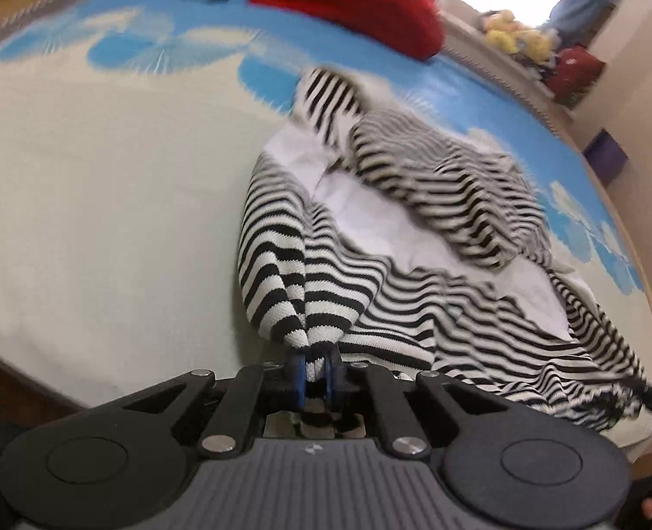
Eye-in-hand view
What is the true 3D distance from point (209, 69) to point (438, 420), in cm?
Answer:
48.9 cm.
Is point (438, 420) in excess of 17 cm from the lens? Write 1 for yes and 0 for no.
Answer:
0
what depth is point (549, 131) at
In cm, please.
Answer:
105.0 cm.
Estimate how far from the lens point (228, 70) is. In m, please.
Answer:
0.397 m.
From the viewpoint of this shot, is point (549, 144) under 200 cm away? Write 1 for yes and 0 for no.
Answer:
1
